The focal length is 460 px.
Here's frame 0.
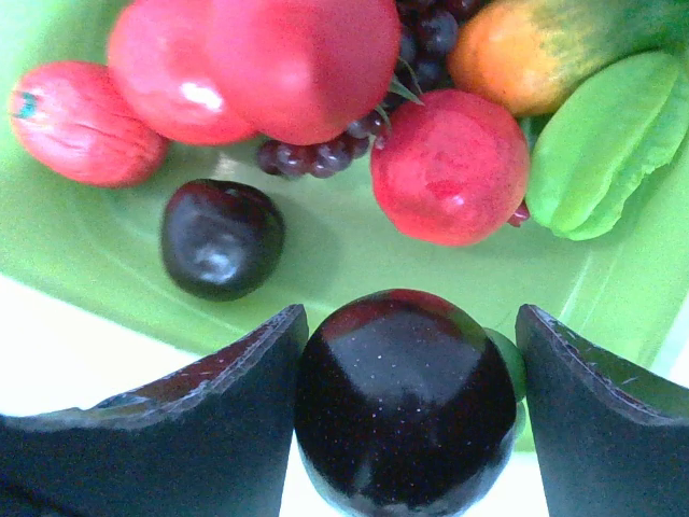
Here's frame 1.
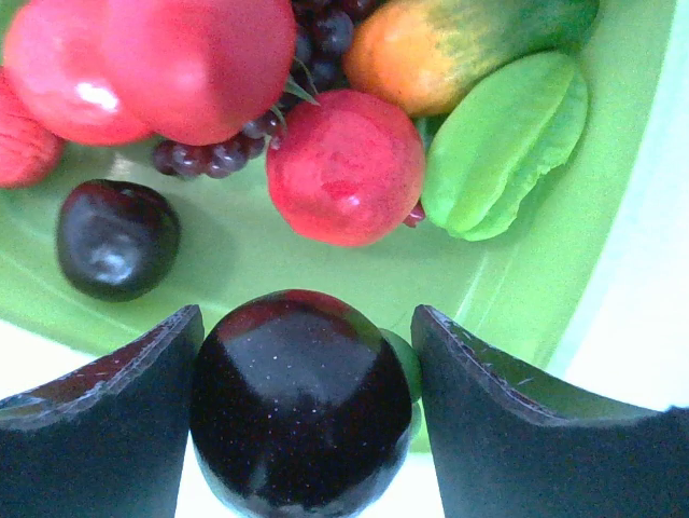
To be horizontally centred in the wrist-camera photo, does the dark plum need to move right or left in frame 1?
right
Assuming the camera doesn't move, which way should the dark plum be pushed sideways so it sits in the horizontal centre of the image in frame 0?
right
